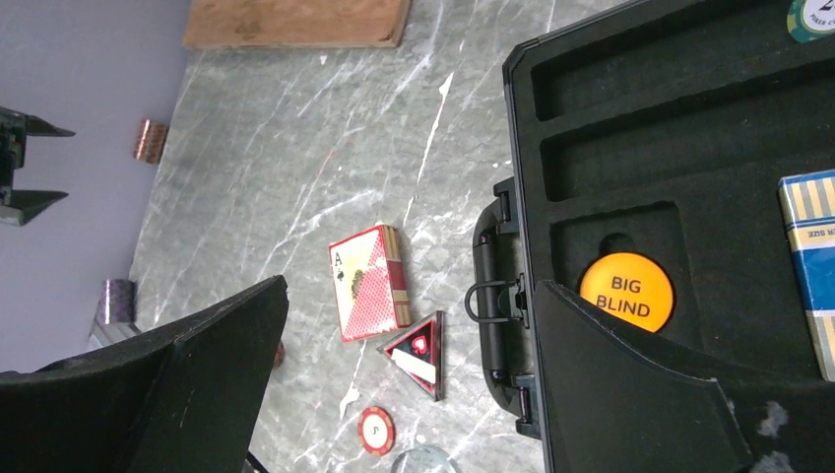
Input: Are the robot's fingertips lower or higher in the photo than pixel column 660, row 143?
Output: The robot's fingertips are lower in the photo.
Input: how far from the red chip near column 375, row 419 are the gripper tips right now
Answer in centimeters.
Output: 26.4 centimeters from the fingertips.
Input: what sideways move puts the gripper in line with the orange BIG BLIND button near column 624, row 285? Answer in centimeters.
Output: Roughly 11.8 centimeters right for the orange BIG BLIND button near column 624, row 285.
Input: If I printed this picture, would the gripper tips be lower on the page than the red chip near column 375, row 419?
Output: No.
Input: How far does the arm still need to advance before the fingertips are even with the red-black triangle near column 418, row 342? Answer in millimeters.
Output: 76 millimeters in the pointing direction.
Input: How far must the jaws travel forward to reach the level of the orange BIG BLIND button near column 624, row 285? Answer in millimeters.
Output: That'd be 52 millimeters.
